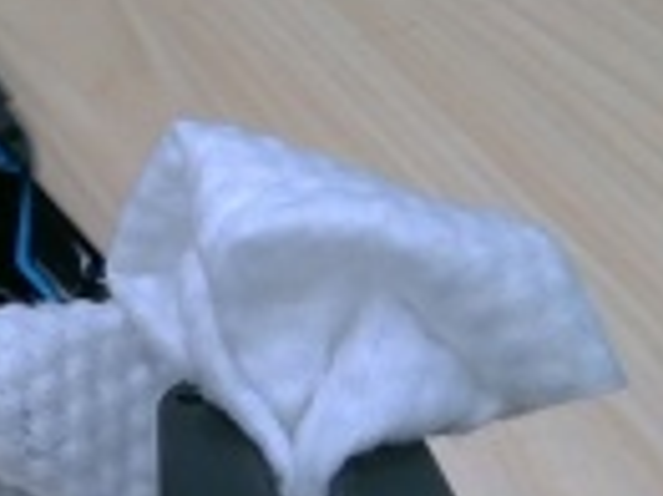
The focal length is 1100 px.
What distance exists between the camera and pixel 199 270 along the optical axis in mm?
96

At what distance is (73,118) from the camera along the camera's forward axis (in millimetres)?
276

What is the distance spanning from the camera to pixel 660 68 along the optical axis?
32.3cm

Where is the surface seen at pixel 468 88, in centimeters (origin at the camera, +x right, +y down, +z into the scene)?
(3.4, -4.1, 30.5)

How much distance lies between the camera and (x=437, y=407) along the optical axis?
3.66 inches

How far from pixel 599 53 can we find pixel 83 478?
25.6 cm

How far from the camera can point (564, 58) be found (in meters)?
0.321

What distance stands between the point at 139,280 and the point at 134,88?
196mm

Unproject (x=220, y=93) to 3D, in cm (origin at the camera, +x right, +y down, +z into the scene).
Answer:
(-3.0, -4.0, 29.2)

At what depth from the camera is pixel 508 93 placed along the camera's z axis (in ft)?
1.003

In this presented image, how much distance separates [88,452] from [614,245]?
0.609 feet

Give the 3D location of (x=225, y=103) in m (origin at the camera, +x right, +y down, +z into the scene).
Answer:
(-0.028, -0.037, 0.288)

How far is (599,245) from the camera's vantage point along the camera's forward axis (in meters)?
0.262

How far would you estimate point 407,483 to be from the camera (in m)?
0.083

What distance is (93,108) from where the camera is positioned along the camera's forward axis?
281 mm

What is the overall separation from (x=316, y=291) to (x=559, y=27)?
25.6cm

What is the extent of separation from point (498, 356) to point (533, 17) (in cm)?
25.6
